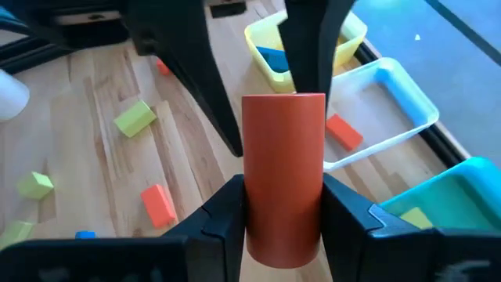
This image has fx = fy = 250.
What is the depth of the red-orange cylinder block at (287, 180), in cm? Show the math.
Actual size ≈ 2.8 cm
Endpoints: (244, 180), (322, 180)
Size in pixels = 322 - 244 = 78 px
Distance from the camera = focal length * actual size / size in pixels = 250 * 2.8 / 78 = 9.0 cm
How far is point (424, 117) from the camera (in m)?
0.384
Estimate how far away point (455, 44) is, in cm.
151.3
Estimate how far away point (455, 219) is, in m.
0.360
